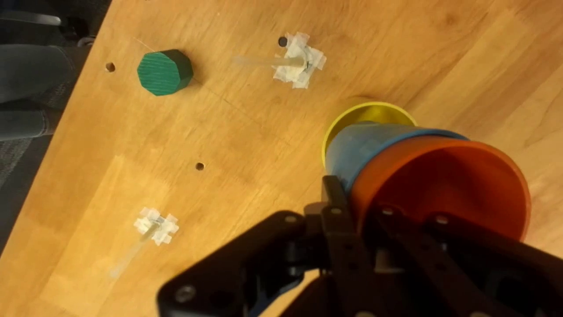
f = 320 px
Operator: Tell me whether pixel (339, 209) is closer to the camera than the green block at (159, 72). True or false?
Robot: True
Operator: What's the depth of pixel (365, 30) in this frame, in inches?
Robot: 11.7 inches
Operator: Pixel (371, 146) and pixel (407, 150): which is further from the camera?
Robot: Pixel (371, 146)
